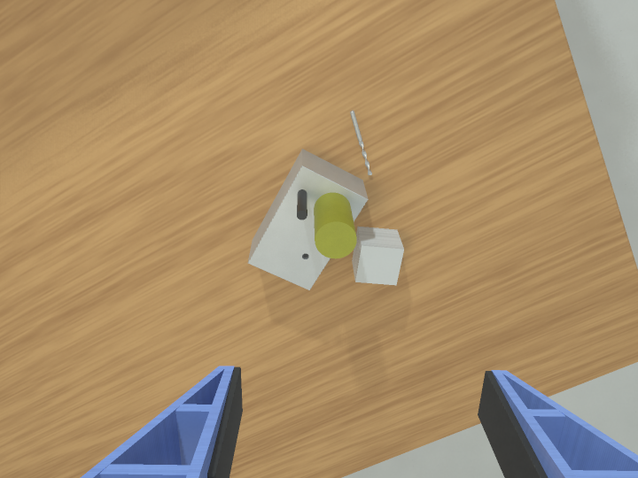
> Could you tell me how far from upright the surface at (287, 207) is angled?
90°
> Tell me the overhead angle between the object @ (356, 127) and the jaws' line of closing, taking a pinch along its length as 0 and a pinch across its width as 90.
71°
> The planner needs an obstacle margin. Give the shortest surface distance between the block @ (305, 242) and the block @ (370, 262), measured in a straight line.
2.0 centimetres
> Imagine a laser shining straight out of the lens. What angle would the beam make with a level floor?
62°
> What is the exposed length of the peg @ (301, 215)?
4.2 centimetres
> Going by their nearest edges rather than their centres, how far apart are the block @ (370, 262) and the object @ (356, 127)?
5.4 centimetres
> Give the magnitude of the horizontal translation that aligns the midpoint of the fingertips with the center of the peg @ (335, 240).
10.7 centimetres
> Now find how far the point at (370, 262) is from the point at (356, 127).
12.3 centimetres
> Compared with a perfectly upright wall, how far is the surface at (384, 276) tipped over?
90°
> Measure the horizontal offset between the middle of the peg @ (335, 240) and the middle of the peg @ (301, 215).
3.0 centimetres
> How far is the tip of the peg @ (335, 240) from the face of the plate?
5.6 centimetres
